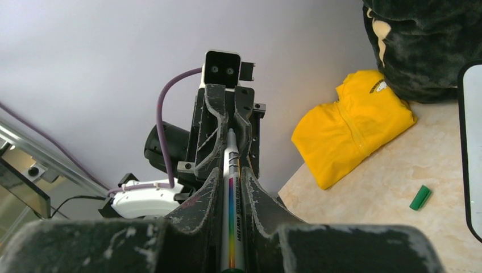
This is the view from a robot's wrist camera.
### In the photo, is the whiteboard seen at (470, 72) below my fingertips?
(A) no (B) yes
(A)

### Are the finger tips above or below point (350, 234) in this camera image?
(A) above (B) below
(A)

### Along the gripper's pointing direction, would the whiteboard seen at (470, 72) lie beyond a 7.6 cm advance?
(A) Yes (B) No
(A)

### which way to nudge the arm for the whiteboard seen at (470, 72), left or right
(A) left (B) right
(B)

